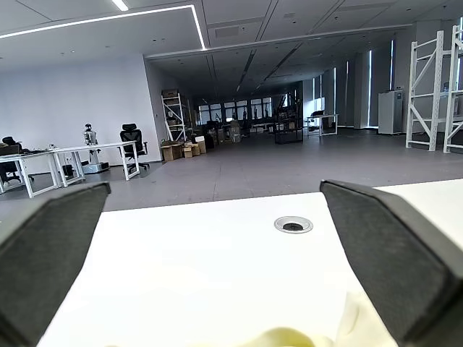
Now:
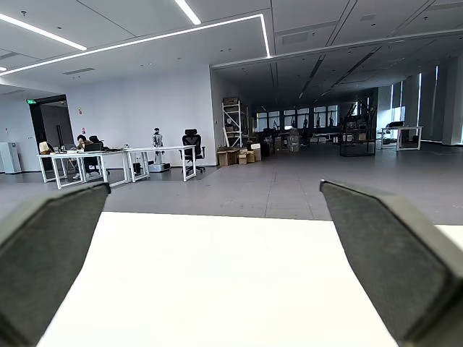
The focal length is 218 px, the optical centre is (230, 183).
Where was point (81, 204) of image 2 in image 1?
on the gripper
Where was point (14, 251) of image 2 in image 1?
on the gripper
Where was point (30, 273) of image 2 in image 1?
on the gripper
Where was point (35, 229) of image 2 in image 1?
on the gripper
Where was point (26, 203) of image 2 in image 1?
on the gripper
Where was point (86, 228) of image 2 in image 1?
on the gripper
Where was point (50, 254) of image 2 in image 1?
on the gripper
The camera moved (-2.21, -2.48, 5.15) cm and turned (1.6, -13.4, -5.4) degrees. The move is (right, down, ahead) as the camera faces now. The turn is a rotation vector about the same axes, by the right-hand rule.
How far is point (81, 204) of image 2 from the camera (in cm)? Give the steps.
Match in image 1: it moves with the camera, so can't triangulate
Depth by eye ≈ 7.9 cm
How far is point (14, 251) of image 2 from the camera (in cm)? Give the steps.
Match in image 1: it moves with the camera, so can't triangulate
Depth by eye ≈ 5.5 cm
